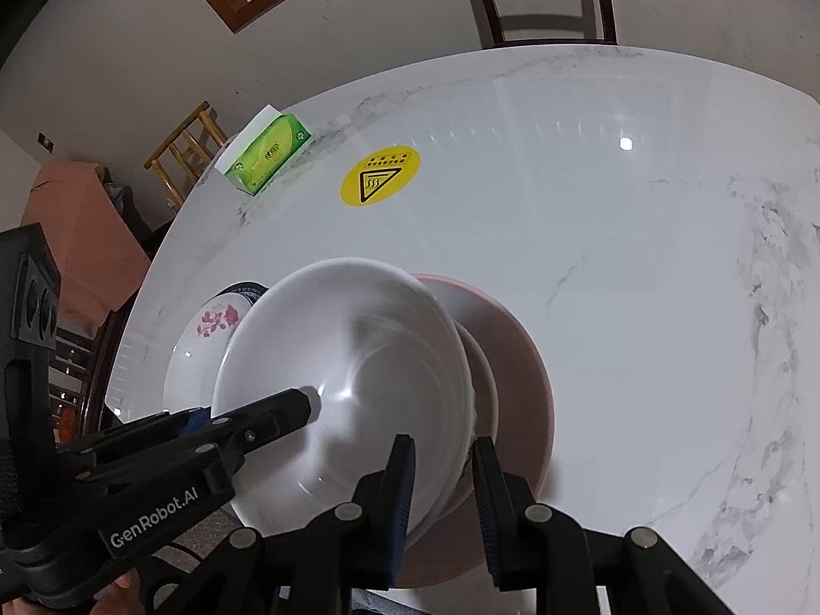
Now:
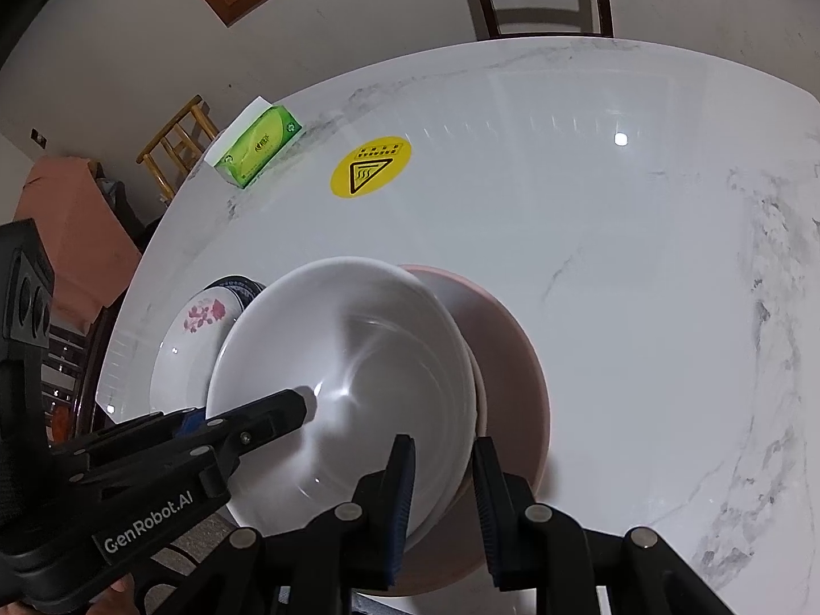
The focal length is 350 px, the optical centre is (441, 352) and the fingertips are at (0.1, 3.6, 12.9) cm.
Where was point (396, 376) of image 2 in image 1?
[399, 377]
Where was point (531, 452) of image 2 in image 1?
[534, 453]
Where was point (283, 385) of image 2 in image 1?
[287, 384]
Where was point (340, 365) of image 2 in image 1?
[344, 366]
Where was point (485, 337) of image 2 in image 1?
[491, 342]
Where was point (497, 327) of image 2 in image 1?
[503, 332]
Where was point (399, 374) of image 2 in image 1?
[402, 375]
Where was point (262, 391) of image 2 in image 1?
[266, 390]
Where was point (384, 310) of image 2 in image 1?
[387, 310]
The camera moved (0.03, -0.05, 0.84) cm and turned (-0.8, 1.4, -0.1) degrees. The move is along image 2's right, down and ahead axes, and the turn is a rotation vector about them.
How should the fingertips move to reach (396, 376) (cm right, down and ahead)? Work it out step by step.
Same point in image 1: (399, 377)
Lens distortion: small
Without the rotation = (399, 377) rotated by (0.8, -1.4, 0.1) degrees = (390, 372)
Shift in x = 390 - 396 = -6 px, too small to triangulate
Estimated depth: about 16.0 cm
Right of the camera = (x - centre x) * depth / focal length = (396 - 441) * 16.0 / 350 = -2.1 cm
Down from the camera = (y - centre y) * depth / focal length = (376 - 352) * 16.0 / 350 = 1.1 cm
Offset = (right, down, depth) - fingertips = (-2.1, 1.1, 16.0) - (0.1, 3.6, 12.9) = (-2.2, -2.5, 3.1) cm
Between the fingers? no
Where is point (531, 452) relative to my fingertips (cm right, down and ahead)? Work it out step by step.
Same point in image 1: (534, 453)
Lens distortion: small
Without the rotation = (534, 453) rotated by (0.8, -1.4, 0.1) degrees = (524, 447)
Shift in x = 524 - 531 = -7 px, too small to triangulate
Estimated depth: about 12.3 cm
Right of the camera: about 3.3 cm
Down from the camera: about 3.7 cm
Offset = (right, down, depth) - fingertips = (3.3, 3.7, 12.3) - (0.1, 3.6, 12.9) = (3.2, 0.1, -0.6) cm
Between the fingers? maybe
